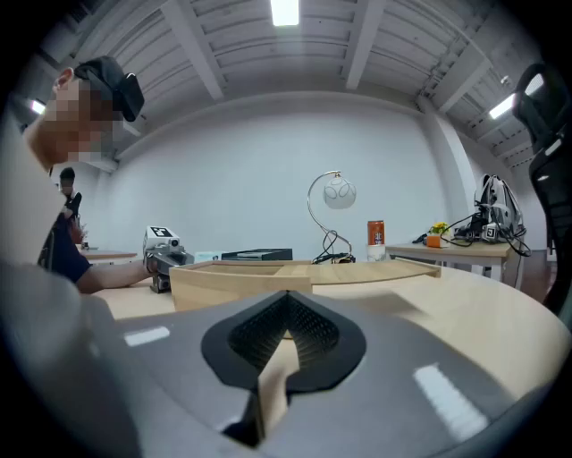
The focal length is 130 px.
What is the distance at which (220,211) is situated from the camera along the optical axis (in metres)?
0.801

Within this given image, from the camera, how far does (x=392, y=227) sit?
0.769 m

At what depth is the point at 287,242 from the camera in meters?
0.787

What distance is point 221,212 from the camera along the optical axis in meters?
0.800

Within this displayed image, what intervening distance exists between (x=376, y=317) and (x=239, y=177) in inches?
35.34

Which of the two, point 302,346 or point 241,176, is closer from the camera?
point 302,346

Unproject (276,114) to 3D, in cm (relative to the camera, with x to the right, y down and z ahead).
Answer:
(-7.3, -80.2, 79.8)

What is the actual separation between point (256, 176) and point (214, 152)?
0.380 metres

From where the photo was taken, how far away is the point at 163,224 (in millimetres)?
803

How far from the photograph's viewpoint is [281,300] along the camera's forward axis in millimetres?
95

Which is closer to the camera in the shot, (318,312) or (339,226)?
(318,312)

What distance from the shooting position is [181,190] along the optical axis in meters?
0.808

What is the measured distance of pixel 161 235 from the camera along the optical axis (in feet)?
0.859

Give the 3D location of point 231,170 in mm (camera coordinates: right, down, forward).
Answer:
(-363, -371, 804)

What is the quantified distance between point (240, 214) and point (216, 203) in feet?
0.604

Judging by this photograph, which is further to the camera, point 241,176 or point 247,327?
point 241,176

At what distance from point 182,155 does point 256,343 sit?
124.5cm

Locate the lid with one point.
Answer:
[376, 269]
